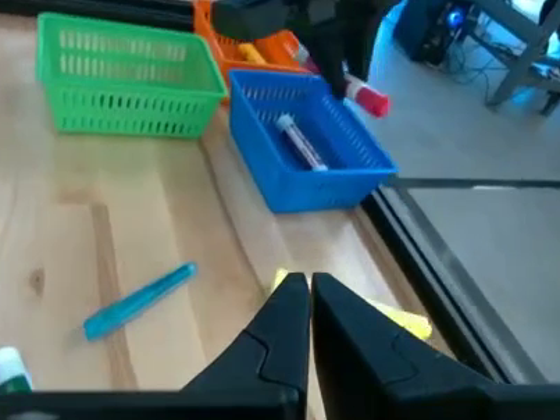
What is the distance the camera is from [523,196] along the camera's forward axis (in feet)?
7.568

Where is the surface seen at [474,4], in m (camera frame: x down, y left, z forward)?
(-1.389, -1.319, 3.093)

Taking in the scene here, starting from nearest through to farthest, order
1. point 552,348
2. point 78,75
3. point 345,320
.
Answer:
point 345,320
point 78,75
point 552,348

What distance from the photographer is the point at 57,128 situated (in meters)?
0.377

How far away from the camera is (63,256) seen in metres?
0.296

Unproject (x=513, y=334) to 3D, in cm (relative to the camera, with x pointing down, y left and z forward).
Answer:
(43.3, -81.2, 157.0)

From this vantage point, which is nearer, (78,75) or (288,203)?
(288,203)

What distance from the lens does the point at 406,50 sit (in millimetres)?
3302

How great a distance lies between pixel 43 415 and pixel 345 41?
360mm

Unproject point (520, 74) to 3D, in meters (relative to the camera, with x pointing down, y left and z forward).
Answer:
(-0.889, -1.578, 2.991)

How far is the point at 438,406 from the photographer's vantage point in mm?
46

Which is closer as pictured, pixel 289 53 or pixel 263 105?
pixel 263 105

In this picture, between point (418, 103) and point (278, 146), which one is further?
point (418, 103)

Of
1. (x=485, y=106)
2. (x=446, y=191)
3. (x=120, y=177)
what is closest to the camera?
(x=120, y=177)

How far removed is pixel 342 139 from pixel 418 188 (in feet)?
5.615

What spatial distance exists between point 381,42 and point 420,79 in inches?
21.42

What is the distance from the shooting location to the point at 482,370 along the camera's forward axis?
0.318 meters

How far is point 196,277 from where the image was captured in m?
0.317

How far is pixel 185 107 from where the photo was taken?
395 mm

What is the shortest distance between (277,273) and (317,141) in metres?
0.195

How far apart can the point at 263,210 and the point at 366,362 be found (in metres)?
0.324

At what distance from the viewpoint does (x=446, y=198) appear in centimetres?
207.8

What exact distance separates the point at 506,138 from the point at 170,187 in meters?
2.834
